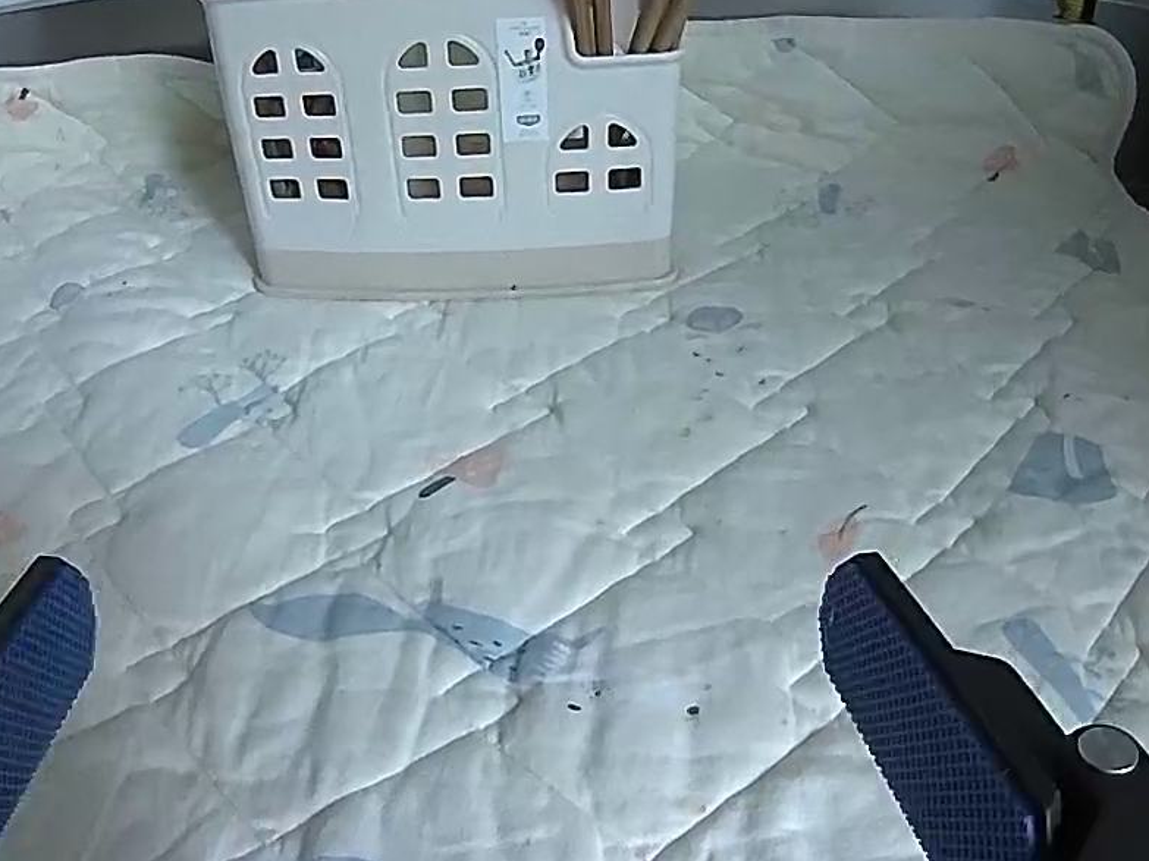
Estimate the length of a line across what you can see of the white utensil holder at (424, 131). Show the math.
Real size: about 18.6 cm
Edges: (230, 133), (677, 109)
Size in pixels = sqrt((677 - 230)^2 + (133 - 109)^2) = 448 px
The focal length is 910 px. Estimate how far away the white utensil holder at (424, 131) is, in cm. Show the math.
Distance = focal length * real size / size in pixels = 910 * 18.6 / 448 = 37.8 cm
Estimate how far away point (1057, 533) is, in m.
0.242
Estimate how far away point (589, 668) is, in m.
0.233
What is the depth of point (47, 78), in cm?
53.7
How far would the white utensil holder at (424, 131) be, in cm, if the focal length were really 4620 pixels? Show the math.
Distance = focal length * real size / size in pixels = 4620 * 18.6 / 448 = 191.8 cm
